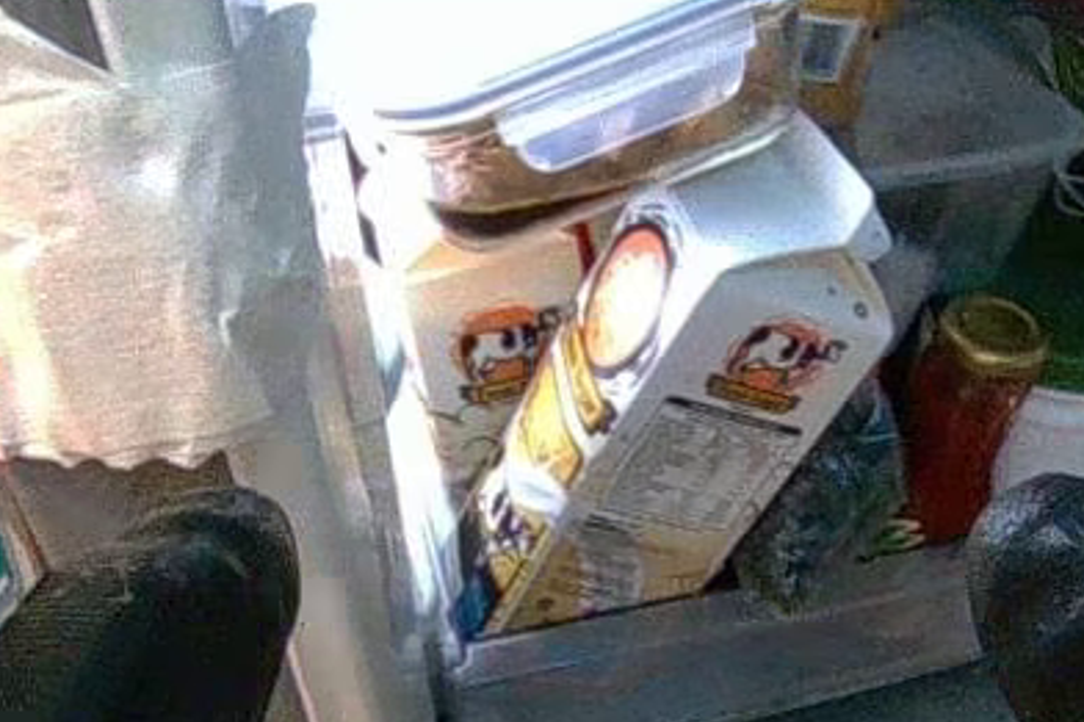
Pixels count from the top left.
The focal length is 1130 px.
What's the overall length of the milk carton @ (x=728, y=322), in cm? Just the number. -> 19.9
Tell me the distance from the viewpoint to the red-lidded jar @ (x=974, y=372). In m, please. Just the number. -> 0.383
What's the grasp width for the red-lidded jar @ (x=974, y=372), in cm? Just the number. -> 3.6
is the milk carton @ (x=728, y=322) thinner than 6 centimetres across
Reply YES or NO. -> NO
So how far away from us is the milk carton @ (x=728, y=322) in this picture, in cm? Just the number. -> 32.2
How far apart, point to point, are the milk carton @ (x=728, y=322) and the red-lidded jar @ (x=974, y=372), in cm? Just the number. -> 11.1
